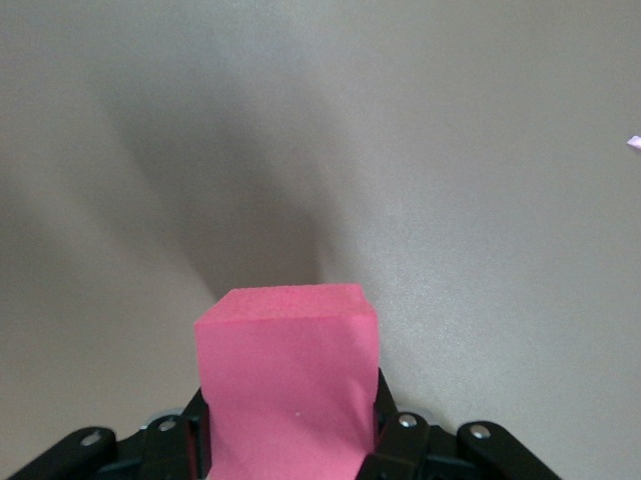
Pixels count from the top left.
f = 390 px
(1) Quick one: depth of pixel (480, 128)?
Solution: About 23.0 centimetres.
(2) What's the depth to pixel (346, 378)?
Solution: About 12.1 centimetres.
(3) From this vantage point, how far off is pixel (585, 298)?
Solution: About 24.0 centimetres.
